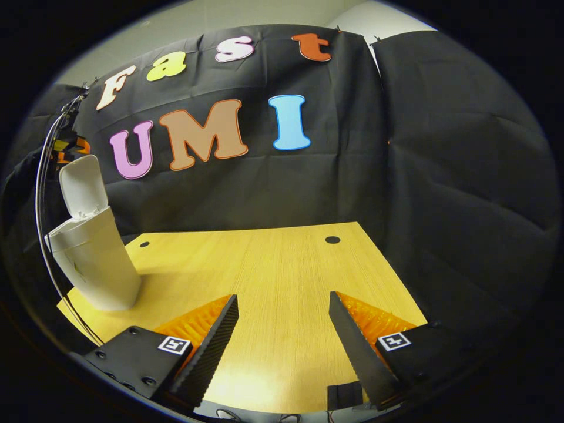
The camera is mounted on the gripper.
Find the distance between the spot at [343, 198] and the camera. [centimeters] Answer: Roughly 87.2 cm.
Say the depth of the spot at [284, 268]. [centimeters] Answer: Roughly 51.5 cm.
Tell me the distance between the spot at [284, 268] and the spot at [343, 198]. [centimeters] Answer: Roughly 51.8 cm.
Tell me the distance between the camera and the spot at [303, 103]. [centimeters] Answer: Roughly 74.3 cm.
